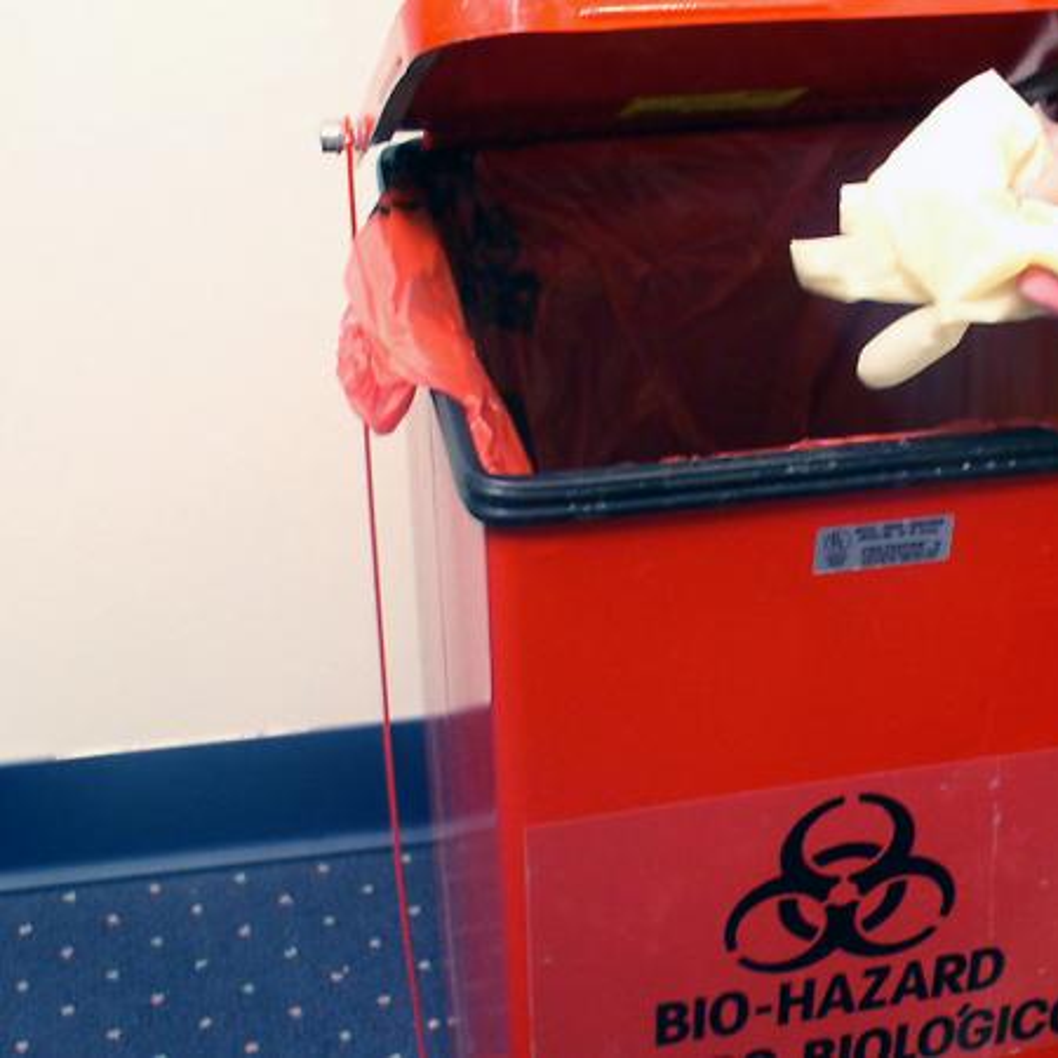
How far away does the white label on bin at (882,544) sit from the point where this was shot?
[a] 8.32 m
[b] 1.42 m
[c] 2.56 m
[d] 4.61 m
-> [b] 1.42 m
